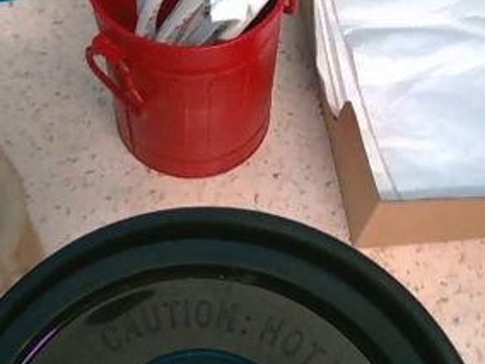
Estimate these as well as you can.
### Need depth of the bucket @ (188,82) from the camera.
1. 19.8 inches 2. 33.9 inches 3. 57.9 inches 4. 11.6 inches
4

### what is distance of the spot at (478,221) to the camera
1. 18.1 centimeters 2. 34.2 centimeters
2

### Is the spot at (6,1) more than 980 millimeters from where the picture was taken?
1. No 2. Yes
1

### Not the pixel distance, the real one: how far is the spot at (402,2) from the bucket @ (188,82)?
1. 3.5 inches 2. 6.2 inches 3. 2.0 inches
2

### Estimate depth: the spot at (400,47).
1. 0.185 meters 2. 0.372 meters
2

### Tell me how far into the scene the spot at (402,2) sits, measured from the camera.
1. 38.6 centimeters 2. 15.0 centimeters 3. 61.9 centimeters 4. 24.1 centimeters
1

